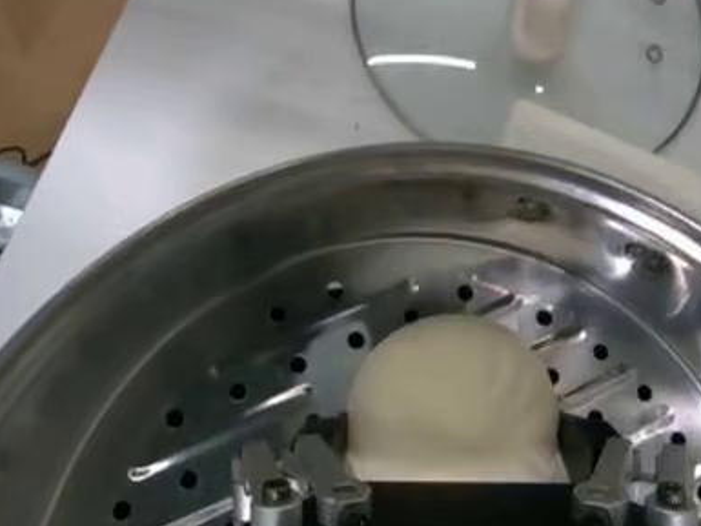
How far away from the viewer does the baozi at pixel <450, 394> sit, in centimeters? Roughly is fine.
Around 22 centimetres
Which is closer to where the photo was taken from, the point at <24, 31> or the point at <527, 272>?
The point at <527, 272>
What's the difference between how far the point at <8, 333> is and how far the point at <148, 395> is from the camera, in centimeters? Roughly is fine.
Around 16 centimetres
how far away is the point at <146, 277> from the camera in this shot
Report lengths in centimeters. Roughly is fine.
Around 18 centimetres
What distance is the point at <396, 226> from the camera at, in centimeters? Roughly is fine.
Around 24 centimetres
